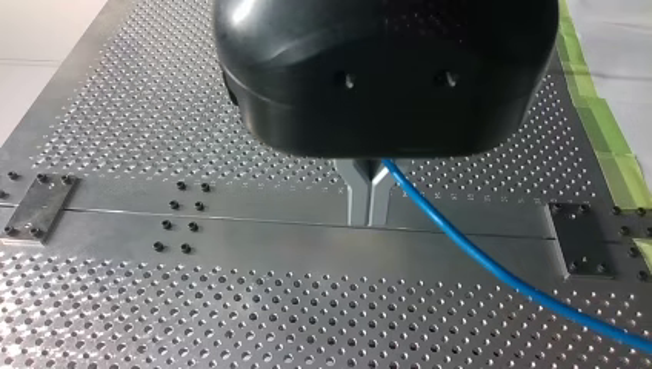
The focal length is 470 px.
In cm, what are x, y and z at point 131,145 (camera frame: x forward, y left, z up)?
(62.3, 26.6, 7.2)

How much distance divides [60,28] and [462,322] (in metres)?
1.801

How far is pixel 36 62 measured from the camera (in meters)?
1.792

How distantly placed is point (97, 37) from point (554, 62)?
0.752 meters

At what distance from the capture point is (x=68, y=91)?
69.2 centimetres

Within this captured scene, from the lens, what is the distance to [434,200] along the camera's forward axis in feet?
1.868

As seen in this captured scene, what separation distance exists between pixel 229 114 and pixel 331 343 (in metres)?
0.364

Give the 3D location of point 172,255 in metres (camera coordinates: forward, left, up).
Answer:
(0.514, 0.174, -0.062)

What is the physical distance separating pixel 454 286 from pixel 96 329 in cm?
36.3

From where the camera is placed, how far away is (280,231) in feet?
1.762

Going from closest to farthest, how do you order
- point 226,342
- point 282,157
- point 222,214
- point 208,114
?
point 226,342, point 222,214, point 282,157, point 208,114

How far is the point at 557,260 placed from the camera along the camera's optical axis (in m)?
0.518

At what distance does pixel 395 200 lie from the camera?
56.8 cm

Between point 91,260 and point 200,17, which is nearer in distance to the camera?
point 91,260

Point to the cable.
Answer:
(492,266)

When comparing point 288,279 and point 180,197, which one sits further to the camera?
point 180,197

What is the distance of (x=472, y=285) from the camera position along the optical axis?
49.6 centimetres

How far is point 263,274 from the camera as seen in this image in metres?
0.501
